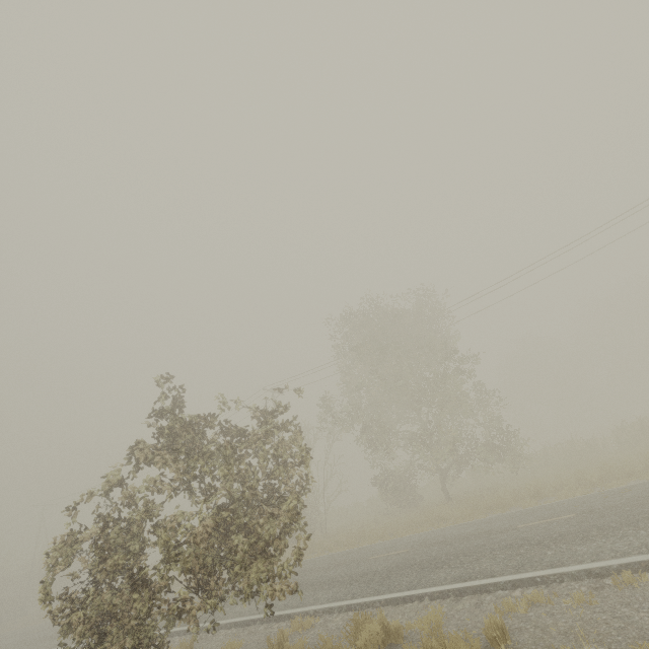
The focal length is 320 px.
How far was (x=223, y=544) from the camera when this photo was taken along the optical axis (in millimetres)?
7227

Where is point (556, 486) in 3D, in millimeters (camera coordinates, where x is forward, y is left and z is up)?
(14414, -10293, -7185)

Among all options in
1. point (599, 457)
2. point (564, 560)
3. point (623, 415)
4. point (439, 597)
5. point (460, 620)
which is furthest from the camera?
point (623, 415)

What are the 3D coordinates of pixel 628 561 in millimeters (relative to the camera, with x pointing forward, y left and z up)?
(5484, -5133, -4002)

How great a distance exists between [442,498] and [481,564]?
16467mm

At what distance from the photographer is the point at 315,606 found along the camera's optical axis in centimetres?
823

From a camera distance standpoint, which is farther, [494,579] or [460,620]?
[494,579]

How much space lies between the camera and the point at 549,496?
45.0 feet

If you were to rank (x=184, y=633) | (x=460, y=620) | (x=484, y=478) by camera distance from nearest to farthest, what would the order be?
(x=460, y=620) → (x=184, y=633) → (x=484, y=478)

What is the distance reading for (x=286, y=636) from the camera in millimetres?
6336

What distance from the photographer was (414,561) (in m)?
9.16

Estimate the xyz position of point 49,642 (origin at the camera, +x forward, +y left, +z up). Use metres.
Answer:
(15.07, 12.79, -14.76)

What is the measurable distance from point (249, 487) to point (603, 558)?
7.02 metres

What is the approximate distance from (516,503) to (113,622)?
1508cm

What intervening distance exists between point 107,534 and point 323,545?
15.0 m

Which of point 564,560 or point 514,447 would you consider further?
point 514,447

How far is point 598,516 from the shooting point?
312 inches

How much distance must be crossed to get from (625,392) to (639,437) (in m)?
34.4

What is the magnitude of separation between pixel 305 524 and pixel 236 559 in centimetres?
262

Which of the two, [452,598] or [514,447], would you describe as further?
[514,447]

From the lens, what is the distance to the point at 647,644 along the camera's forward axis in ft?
11.4

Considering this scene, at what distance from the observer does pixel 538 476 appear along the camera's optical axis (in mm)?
19359
